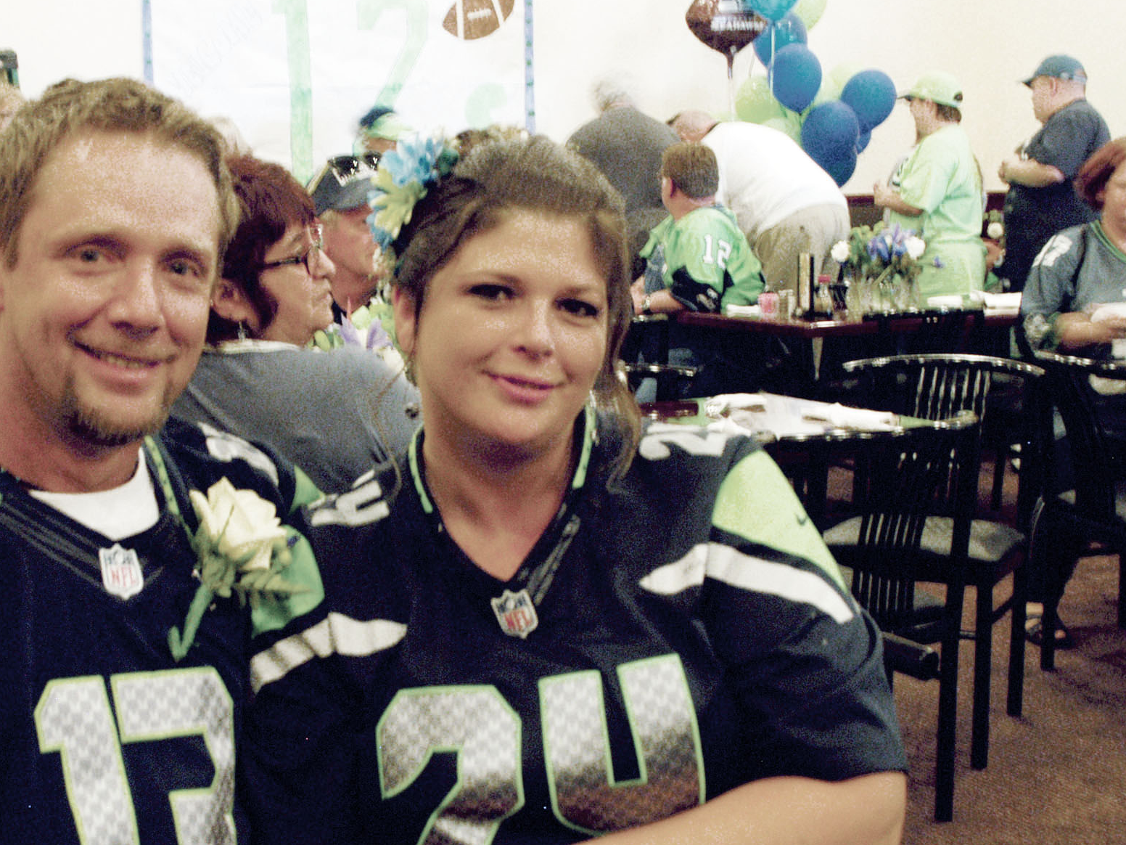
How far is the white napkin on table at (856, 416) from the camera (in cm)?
311.7
